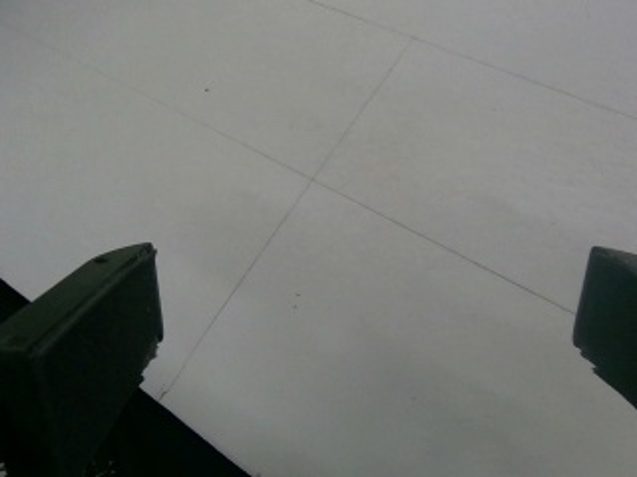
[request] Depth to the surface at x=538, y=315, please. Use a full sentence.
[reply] Measured from the camera, the surface at x=538, y=315 is 16.0 centimeters away.
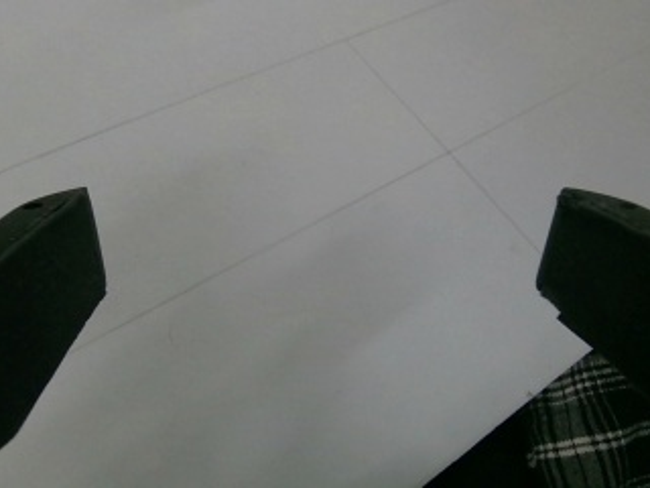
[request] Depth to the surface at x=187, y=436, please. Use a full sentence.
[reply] Measured from the camera, the surface at x=187, y=436 is 15.1 centimeters away.
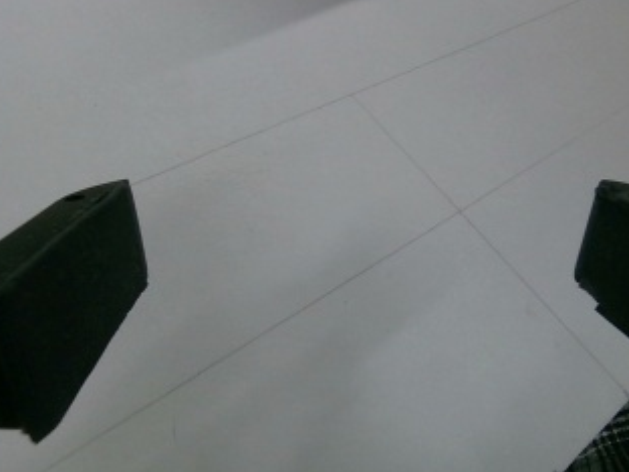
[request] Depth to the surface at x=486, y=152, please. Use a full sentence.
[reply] Measured from the camera, the surface at x=486, y=152 is 23.9 centimeters away.
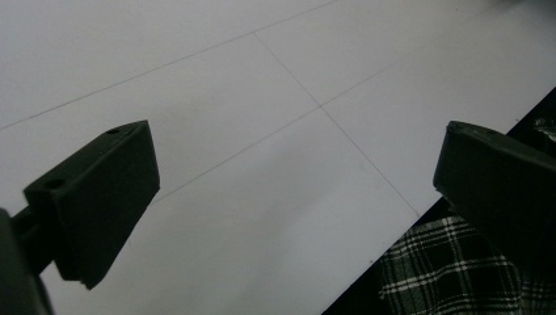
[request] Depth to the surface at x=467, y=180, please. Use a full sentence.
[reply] Measured from the camera, the surface at x=467, y=180 is 7.8 centimeters away.
